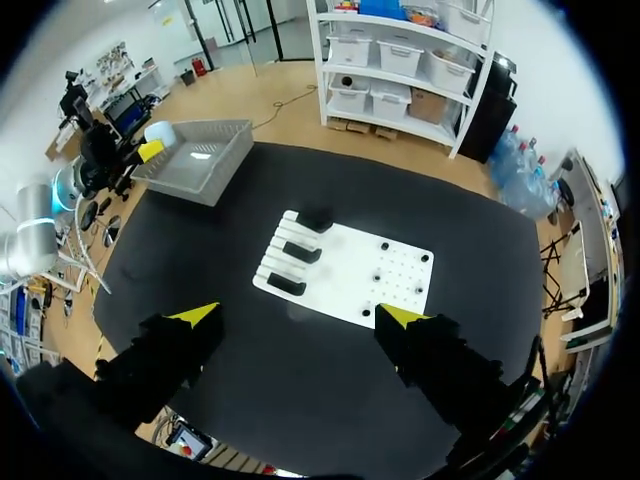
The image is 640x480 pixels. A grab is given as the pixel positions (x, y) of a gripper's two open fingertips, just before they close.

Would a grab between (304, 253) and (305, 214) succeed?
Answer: No

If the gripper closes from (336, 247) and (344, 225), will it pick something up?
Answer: No

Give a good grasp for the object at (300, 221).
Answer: [[309, 241], [327, 214]]

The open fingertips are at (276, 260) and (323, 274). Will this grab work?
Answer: No

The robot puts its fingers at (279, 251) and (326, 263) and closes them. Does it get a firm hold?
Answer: Yes

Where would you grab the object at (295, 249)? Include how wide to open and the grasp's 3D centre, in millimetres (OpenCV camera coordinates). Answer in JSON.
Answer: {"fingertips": [[298, 266], [307, 245]], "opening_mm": 41, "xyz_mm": [-7, 38, 359]}

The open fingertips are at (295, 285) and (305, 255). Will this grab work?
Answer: No

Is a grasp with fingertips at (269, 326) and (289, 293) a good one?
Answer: No

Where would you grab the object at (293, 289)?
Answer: [[284, 298], [293, 275]]

